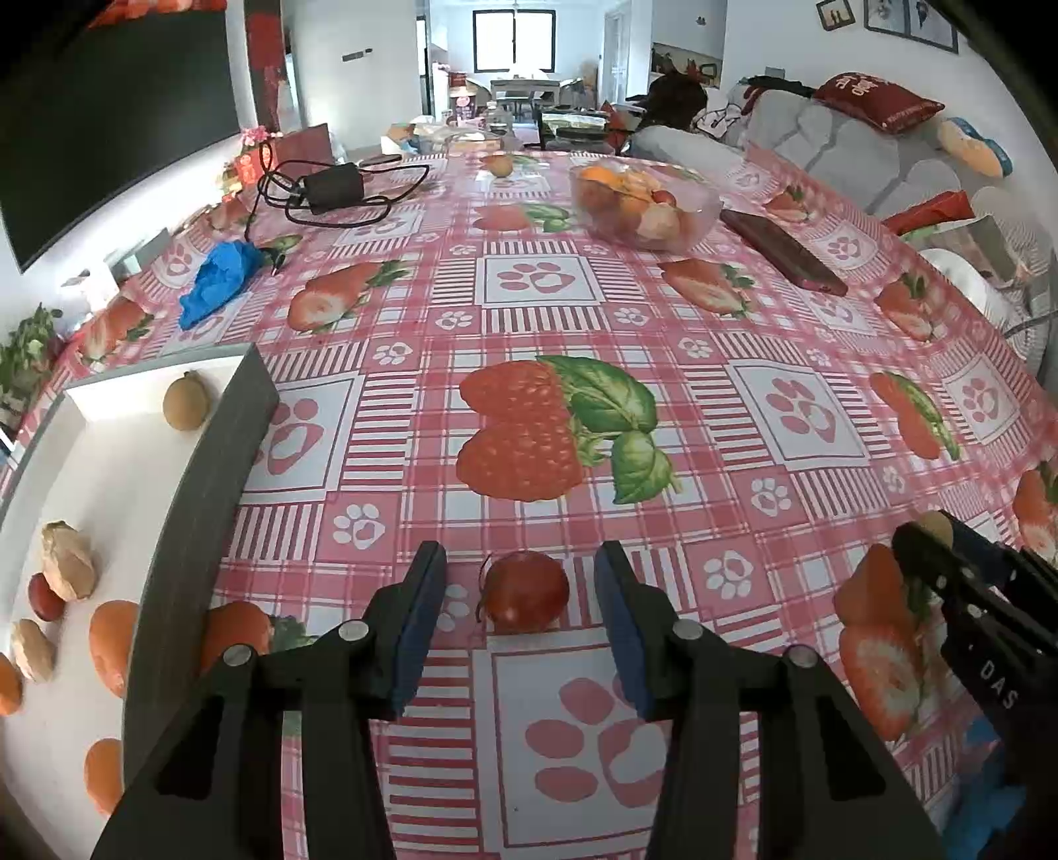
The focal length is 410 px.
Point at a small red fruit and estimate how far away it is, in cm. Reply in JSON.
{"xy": [528, 591], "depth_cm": 10.5}
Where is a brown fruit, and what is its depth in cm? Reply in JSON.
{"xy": [187, 401], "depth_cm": 14.9}
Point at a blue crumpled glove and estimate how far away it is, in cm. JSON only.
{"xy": [219, 282], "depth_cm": 24.7}
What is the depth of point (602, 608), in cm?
10.8
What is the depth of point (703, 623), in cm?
11.2
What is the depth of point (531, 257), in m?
0.259
